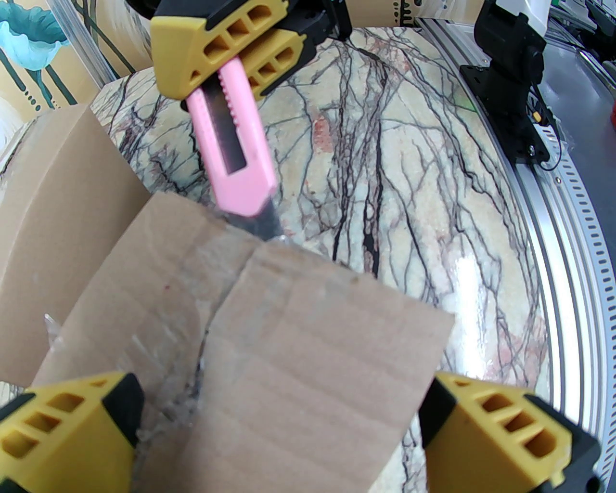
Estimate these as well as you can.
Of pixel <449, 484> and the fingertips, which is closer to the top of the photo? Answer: the fingertips
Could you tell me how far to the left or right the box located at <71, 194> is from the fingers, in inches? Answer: left: 6 inches
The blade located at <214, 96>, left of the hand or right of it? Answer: left
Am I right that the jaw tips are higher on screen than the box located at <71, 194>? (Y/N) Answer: N
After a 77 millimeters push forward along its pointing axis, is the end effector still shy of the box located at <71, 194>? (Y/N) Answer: Y
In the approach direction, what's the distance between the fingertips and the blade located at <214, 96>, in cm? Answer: approximately 8 centimeters
